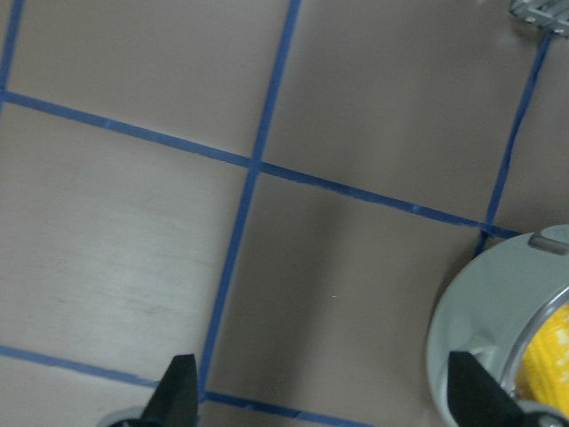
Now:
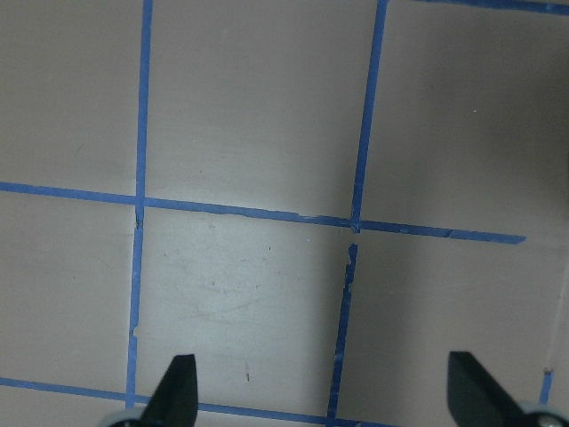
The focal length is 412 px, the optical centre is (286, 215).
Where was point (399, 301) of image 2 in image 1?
out of view
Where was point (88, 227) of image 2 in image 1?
out of view
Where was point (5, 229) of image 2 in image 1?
out of view
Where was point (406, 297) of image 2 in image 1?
out of view
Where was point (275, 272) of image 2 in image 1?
hidden
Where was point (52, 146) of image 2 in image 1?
out of view
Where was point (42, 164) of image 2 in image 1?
out of view
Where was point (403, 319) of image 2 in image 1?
out of view
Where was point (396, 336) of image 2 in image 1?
out of view
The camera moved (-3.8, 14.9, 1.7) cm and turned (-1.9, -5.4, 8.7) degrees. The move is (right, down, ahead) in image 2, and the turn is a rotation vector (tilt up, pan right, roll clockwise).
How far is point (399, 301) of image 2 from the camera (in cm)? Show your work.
In image 1: out of view, so can't triangulate
Depth ≈ 45.7 cm
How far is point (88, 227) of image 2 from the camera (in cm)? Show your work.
In image 1: out of view, so can't triangulate
Depth ≈ 45.6 cm
